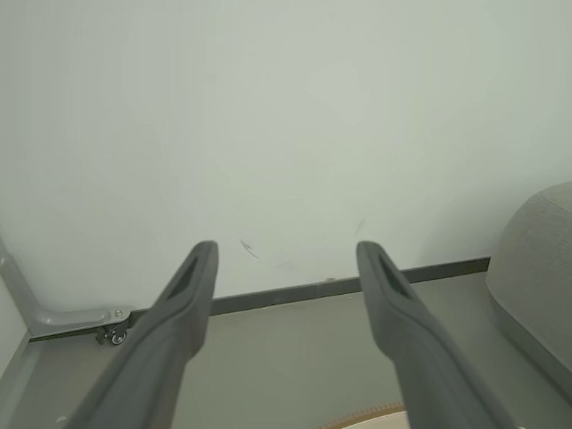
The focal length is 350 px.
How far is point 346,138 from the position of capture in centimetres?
73.3

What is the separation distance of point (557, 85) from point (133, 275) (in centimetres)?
103.3

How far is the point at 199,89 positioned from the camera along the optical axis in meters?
0.658

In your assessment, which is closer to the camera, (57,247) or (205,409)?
(205,409)

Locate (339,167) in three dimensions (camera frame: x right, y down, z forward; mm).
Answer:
(118, -102, 761)

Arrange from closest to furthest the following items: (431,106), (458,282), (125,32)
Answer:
(125,32), (431,106), (458,282)

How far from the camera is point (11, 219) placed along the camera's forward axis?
701mm

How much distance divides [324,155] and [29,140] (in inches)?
22.40

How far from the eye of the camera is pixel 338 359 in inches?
28.79

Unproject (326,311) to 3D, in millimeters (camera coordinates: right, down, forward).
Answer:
(101, 244, 859)

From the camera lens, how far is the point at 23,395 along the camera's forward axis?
67.7 centimetres

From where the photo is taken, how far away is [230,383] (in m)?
0.691

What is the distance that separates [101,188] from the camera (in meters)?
0.706

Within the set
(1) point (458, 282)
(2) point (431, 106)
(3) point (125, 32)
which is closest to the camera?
(3) point (125, 32)

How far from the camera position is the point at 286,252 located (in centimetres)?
83.7

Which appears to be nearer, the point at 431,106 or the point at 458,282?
the point at 431,106

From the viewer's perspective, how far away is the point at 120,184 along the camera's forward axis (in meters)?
0.709

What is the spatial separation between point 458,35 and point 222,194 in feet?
1.860

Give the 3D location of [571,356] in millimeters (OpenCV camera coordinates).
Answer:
(459, 227, 521)

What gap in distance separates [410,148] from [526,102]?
0.272 m

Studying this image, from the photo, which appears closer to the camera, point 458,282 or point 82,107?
point 82,107

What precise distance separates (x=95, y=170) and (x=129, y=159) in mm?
71

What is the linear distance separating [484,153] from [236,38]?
59.2 cm
